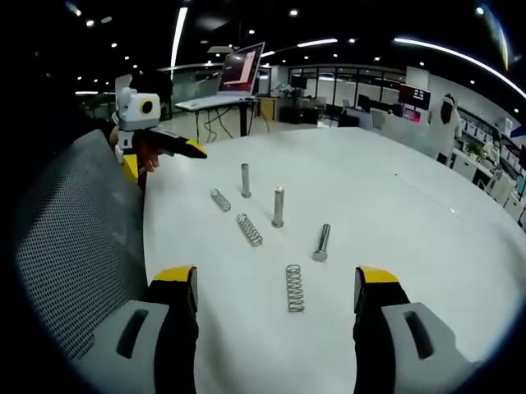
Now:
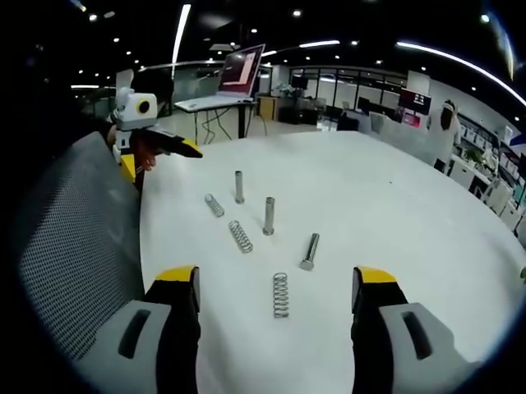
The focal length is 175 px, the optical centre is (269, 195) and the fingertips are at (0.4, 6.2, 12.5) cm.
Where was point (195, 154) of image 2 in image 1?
[199, 155]
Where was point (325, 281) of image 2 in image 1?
[338, 273]
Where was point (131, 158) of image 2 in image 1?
[134, 159]
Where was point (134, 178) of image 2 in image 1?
[137, 178]
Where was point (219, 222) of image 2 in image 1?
[225, 216]
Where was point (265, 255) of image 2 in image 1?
[275, 248]
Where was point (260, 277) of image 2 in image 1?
[272, 270]
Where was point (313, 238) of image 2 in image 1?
[325, 229]
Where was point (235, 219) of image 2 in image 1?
[243, 212]
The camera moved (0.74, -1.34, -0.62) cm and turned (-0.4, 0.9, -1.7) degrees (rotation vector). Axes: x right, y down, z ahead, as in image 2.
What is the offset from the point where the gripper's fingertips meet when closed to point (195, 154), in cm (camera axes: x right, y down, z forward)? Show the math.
Match in image 1: (199, 155)
Lens distortion: small
Without the rotation = (199, 155) rotated by (0.4, -0.9, 1.7) degrees = (197, 151)
Parallax in y = 151 − 154 = -3 px, too small to triangulate
Depth ≈ 27.5 cm
Right of the camera ≈ -12.7 cm
Down from the camera ≈ -7.1 cm
Offset = (right, down, depth) − fingertips = (-12.7, -7.1, 27.5) − (0.4, 6.2, 12.5) = (-13.1, -13.3, 15.0) cm
Between the fingers? no
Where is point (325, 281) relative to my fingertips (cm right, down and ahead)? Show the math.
Match in image 1: (338, 273)
Lens distortion: too large to triangulate
Depth ≈ 18.2 cm
Right of the camera ≈ 6.6 cm
Down from the camera ≈ 10.3 cm
Offset = (right, down, depth) − fingertips = (6.6, 10.3, 18.2) − (0.4, 6.2, 12.5) = (6.2, 4.1, 5.7) cm
Between the fingers? no
